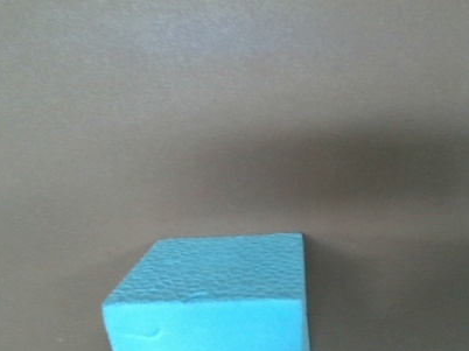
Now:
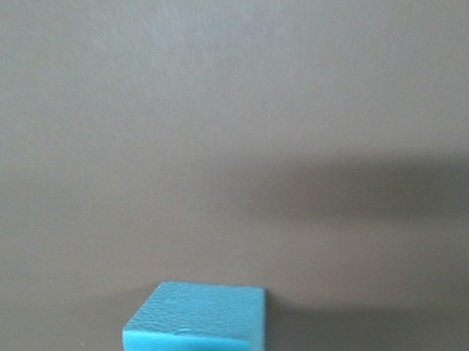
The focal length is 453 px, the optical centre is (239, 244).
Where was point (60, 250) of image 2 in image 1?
[14, 214]
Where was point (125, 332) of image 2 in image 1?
[107, 308]
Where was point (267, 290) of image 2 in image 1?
[306, 236]
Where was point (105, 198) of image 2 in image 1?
[66, 131]
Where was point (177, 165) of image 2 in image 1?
[161, 67]
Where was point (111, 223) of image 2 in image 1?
[78, 166]
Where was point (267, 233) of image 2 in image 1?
[299, 152]
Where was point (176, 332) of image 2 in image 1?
[186, 298]
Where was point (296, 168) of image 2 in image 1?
[333, 48]
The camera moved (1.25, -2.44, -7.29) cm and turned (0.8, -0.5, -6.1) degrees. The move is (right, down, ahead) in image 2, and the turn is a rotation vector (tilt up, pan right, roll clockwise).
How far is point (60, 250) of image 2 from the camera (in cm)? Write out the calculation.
Match in image 1: (14, 214)
Lens distortion: small
Corrected for the turn = (14, 214) rotated by (-0.8, 0.5, 6.1) degrees = (23, 197)
Parallax in y = 197 - 250 = -53 px
Pixels from centre = 197 - 244 = -47 px
Depth = (focal length * move down - pixels from centre * move ahead) / parallax = (453 * (-2.44) - (-47) * (-7.29)) / (-53) = (-1105.32 - 342.63) / (-53) = -1447.95 / (-53) = 27.3 cm
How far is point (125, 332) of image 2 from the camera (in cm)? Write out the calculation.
Match in image 1: (107, 308)
Lens distortion: small
Corrected for the turn = (107, 308) rotated by (-0.8, 0.5, 6.1) degrees = (105, 300)
Parallax in y = 300 - 332 = -32 px
Pixels from centre = 300 - 244 = 56 px
Depth = (focal length * move down - pixels from centre * move ahead) / parallax = (453 * (-2.44) - 56 * (-7.29)) / (-32) = (-1105.32 - (-408.24)) / (-32) = -697.08 / (-32) = 21.8 cm
